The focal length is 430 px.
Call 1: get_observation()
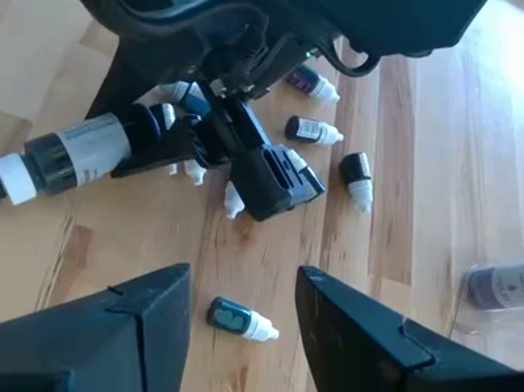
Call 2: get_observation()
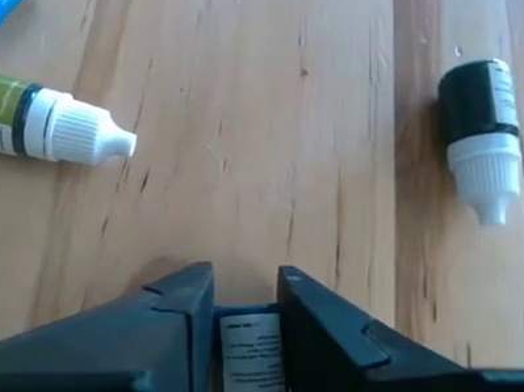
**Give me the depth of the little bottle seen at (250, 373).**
about 87 millimeters

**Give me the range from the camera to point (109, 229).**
about 99 millimeters

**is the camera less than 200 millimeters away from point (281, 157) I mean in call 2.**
yes

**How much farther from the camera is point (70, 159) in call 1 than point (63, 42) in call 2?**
125 millimeters

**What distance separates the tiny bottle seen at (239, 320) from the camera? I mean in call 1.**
about 271 millimeters

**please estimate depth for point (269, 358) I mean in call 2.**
about 88 millimeters

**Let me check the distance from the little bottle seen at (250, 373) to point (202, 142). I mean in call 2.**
about 58 millimeters

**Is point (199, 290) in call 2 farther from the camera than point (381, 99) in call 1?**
no

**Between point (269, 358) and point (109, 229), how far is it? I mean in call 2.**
about 48 millimeters

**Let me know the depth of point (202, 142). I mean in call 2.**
about 112 millimeters

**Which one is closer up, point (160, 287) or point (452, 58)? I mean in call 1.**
point (160, 287)

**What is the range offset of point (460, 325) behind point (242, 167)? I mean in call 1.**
about 155 millimeters

